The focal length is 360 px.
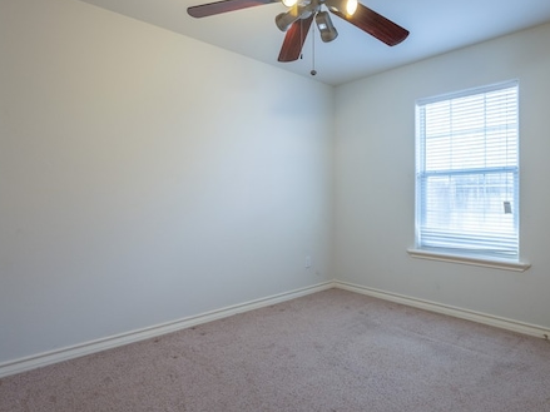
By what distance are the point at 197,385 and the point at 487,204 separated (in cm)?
264

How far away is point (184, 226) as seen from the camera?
3.01 metres

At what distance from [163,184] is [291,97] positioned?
5.53 ft

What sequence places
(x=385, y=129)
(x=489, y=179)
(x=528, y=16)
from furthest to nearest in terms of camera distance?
(x=385, y=129) > (x=489, y=179) > (x=528, y=16)

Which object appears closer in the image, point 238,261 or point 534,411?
point 534,411

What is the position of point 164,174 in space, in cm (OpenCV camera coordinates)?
(-87, -25, 289)

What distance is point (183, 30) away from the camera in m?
2.84

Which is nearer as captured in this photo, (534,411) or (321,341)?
(534,411)

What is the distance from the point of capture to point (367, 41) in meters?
2.89

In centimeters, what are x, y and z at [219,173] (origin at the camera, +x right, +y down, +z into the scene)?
(-48, -30, 320)

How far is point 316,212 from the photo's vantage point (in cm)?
403

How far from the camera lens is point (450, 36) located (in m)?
2.81

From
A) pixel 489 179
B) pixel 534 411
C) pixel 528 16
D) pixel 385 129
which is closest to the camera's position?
pixel 534 411

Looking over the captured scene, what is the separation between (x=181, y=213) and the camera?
9.80 feet

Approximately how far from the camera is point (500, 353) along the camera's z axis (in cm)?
240

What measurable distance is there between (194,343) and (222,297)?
60 cm

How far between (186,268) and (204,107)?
1379 millimetres

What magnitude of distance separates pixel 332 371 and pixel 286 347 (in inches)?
17.9

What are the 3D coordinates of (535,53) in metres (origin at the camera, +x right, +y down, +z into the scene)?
(2.03, -1.19, 2.62)

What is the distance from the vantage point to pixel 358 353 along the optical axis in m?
2.47

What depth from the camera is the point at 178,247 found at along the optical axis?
298 centimetres

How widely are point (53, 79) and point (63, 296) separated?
1428 millimetres

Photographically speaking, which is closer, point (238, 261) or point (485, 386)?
point (485, 386)
